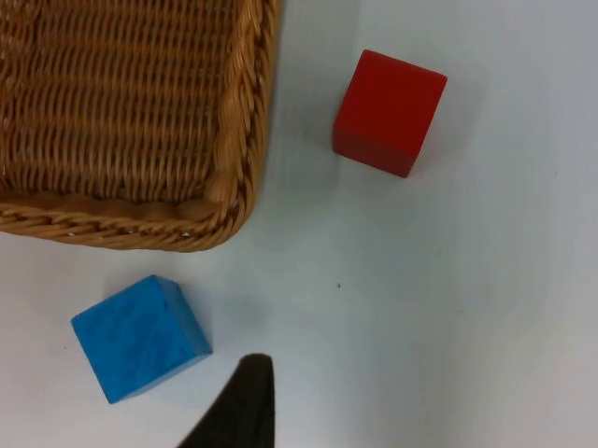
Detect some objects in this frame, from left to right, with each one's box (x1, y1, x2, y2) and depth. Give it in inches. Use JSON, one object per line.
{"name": "brown wicker basket", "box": [0, 0, 280, 252], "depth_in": 13.7}
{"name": "blue cube", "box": [72, 275, 212, 403], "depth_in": 11.6}
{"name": "red cube", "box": [334, 50, 448, 177], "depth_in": 12.1}

